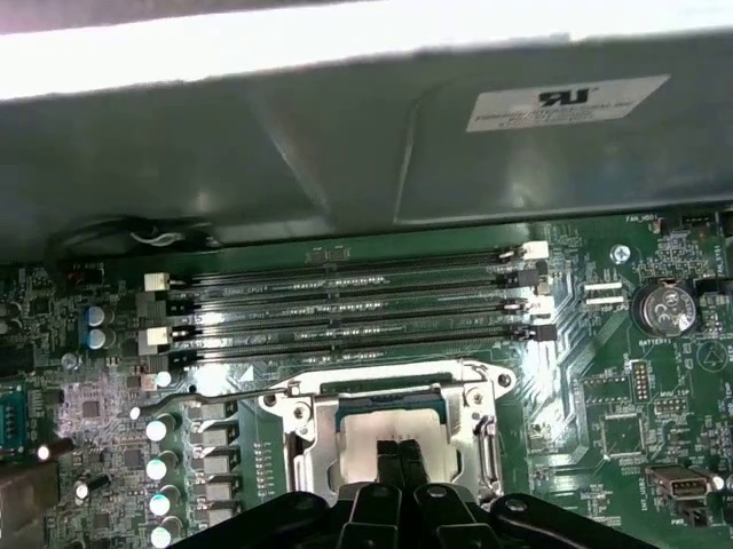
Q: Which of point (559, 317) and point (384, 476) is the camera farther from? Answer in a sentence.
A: Comparing point (384, 476) and point (559, 317), the more distant object is point (559, 317).
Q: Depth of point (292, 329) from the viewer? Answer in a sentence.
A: Point (292, 329) is at a depth of 0.18 meters.
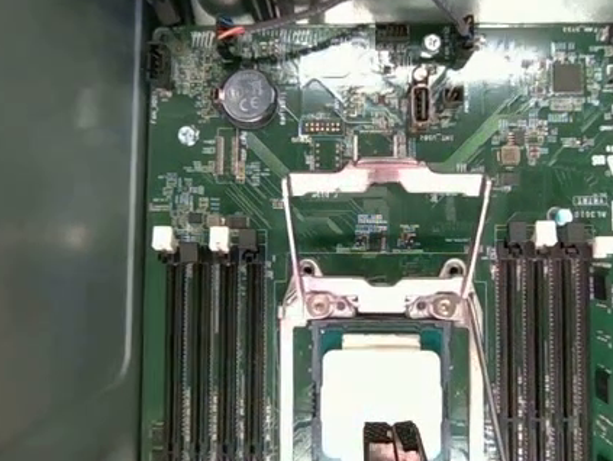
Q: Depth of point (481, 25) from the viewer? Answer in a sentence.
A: Point (481, 25) is at a depth of 0.21 meters.
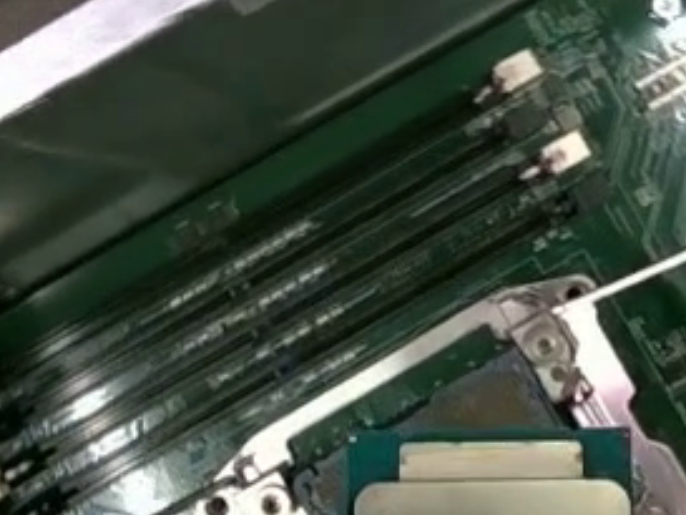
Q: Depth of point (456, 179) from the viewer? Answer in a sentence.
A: Point (456, 179) is at a depth of 0.22 meters.
